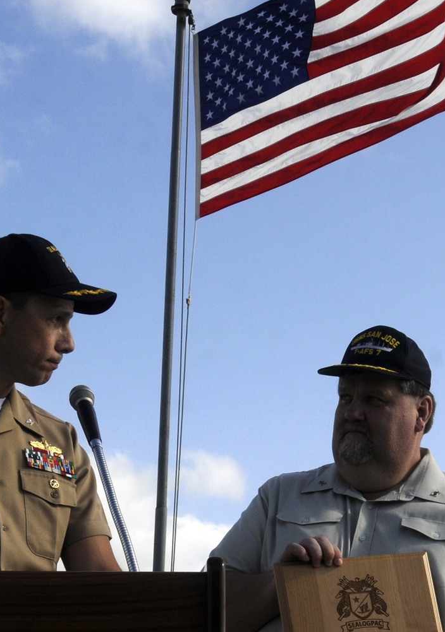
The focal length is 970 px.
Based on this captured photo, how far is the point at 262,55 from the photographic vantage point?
604cm

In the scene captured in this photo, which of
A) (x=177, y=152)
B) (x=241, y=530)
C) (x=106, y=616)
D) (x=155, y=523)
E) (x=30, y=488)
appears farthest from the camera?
(x=177, y=152)

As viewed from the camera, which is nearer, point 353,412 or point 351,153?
point 353,412

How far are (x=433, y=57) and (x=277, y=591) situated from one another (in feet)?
14.2

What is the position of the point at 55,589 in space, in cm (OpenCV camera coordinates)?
(-25, 41, 142)

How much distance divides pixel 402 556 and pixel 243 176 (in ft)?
11.3

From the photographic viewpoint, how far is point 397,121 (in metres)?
5.97

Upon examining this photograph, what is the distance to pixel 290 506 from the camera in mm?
3294

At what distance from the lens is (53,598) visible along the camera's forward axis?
142cm

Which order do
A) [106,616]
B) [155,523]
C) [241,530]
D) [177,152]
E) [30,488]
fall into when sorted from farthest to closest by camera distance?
[177,152], [155,523], [241,530], [30,488], [106,616]

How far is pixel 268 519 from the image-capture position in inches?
131

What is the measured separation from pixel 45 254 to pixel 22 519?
2.52 ft

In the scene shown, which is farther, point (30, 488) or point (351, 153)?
point (351, 153)

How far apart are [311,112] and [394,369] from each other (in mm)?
2966

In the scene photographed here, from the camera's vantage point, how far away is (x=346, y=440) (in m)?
3.32

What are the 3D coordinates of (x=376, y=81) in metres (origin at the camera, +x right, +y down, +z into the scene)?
(0.93, -1.42, 5.99)

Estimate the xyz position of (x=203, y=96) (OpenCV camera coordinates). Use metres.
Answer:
(-0.11, -1.33, 5.97)

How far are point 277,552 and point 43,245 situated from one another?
49.6 inches

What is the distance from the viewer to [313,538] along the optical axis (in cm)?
265

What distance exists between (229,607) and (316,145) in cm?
351

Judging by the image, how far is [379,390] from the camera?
335cm

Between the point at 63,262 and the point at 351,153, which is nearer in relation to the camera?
the point at 63,262

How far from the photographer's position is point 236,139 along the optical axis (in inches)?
230
